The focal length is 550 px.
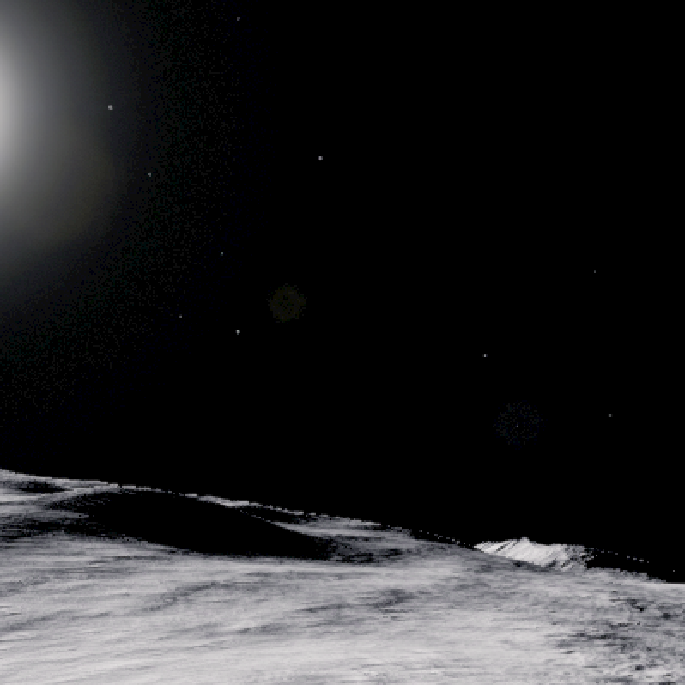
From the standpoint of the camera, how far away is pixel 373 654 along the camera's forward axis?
26.9 metres

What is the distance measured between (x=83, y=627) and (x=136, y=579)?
20362mm

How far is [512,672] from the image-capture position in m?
22.5

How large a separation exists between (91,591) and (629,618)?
49.2 meters

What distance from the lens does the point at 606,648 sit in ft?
109

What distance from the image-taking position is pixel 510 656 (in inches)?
1072

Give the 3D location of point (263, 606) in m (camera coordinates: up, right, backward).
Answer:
(-21.35, -5.99, -43.89)

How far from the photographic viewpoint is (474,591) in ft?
199

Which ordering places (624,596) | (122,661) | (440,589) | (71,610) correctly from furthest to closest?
(624,596) > (440,589) > (71,610) > (122,661)

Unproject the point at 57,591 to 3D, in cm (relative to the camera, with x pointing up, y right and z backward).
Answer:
(-2170, -2409, -4887)

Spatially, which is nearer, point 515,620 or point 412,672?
point 412,672

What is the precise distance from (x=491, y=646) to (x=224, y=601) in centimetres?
2396

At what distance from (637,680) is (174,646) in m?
23.0

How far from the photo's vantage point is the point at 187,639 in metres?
31.9

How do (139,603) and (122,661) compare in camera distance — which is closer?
(122,661)

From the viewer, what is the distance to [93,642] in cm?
3160

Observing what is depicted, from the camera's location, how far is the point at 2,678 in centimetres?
2420

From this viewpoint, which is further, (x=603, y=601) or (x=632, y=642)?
(x=603, y=601)

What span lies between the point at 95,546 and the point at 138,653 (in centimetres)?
5436

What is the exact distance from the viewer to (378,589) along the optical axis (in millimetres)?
56548

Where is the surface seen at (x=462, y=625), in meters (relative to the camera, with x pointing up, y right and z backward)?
(-20.93, 9.01, -38.93)

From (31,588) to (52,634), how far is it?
18.7 m

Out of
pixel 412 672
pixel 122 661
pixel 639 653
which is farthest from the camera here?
pixel 639 653
